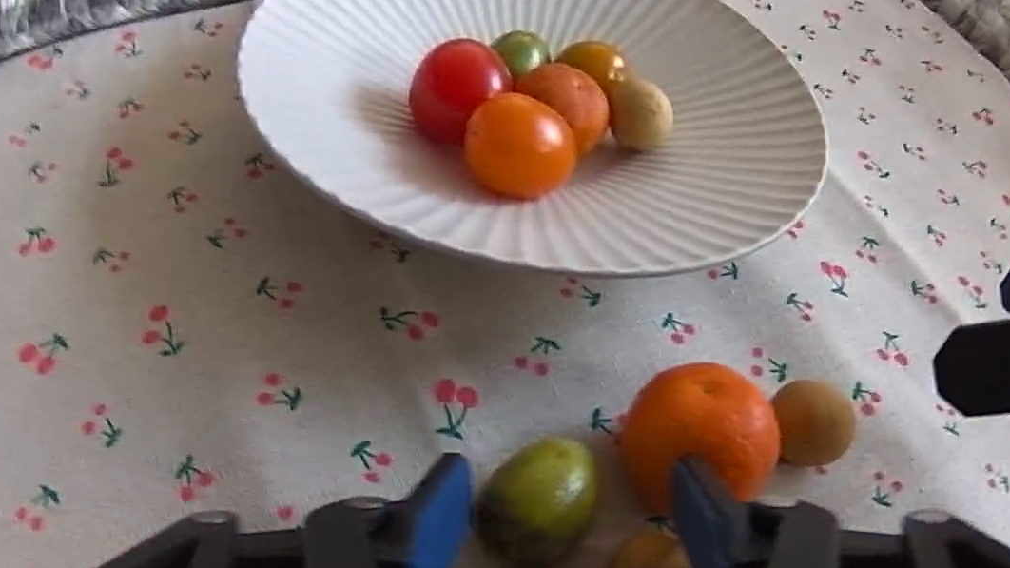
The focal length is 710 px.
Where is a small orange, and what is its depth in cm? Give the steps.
Position in the image: (689, 409)
Edges: (620, 450), (776, 421)
Span in the image = √((776 - 620)² + (450 - 421)²) = 159 px
Real span ≈ 4.1 cm
Depth = focal length × real span / span in the image = 710 × 4.1 / 159 = 18.3 cm
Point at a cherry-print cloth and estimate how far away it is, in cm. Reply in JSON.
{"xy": [93, 319], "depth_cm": 18.1}
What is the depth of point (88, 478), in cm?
15.4
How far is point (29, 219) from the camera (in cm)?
19.4
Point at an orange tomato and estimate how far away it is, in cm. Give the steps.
Position in the image: (521, 151)
Edges: (470, 120), (568, 176)
Span in the image = √((568 - 470)² + (176 - 120)²) = 113 px
Real span ≈ 3.6 cm
Depth = focal length × real span / span in the image = 710 × 3.6 / 113 = 22.6 cm
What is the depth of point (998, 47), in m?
0.400
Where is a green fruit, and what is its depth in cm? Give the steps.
Position in the image: (536, 503)
Edges: (502, 559), (579, 443)
Span in the image = √((579 - 502)² + (559 - 443)²) = 139 px
Real span ≈ 3.4 cm
Depth = focal length × real span / span in the image = 710 × 3.4 / 139 = 17.4 cm
